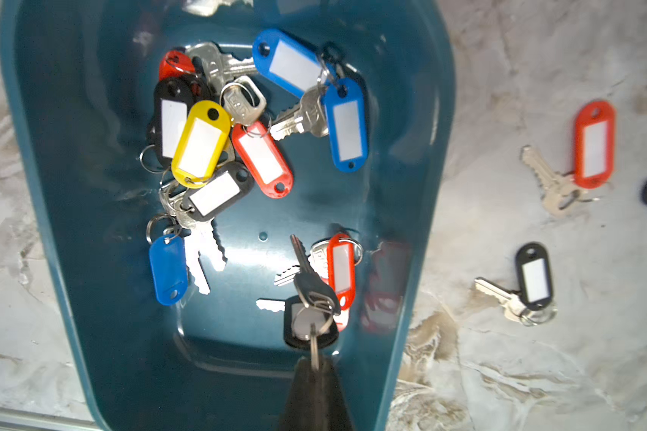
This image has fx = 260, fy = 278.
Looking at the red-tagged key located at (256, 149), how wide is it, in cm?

2 cm

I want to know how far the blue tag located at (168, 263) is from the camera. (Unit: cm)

17 cm

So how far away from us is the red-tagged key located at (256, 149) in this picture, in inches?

6 in

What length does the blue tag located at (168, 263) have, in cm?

5 cm

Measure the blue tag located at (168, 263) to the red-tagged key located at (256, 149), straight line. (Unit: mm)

90 mm

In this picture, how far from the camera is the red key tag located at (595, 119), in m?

0.15 m

